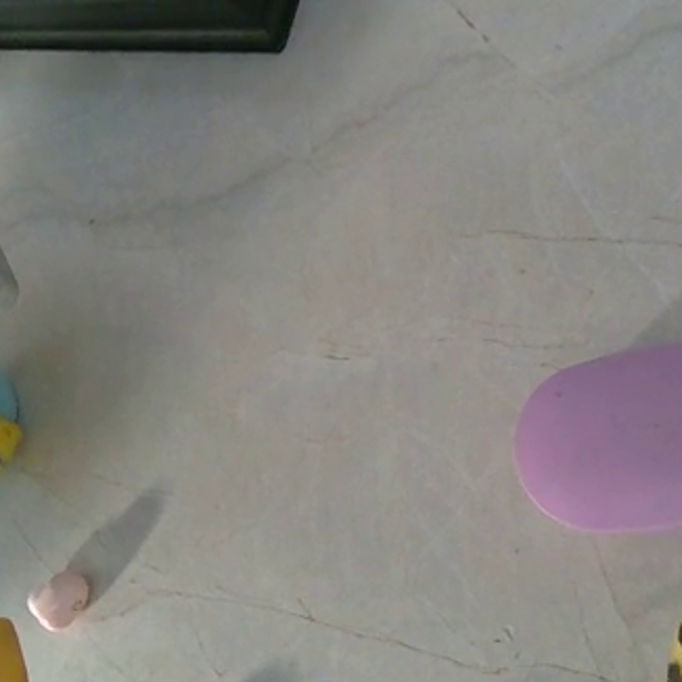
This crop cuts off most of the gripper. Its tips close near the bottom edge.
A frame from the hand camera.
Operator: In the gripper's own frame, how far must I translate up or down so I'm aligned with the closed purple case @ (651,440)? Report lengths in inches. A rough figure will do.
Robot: down 1
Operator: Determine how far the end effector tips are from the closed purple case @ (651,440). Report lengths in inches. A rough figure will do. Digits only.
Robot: 4
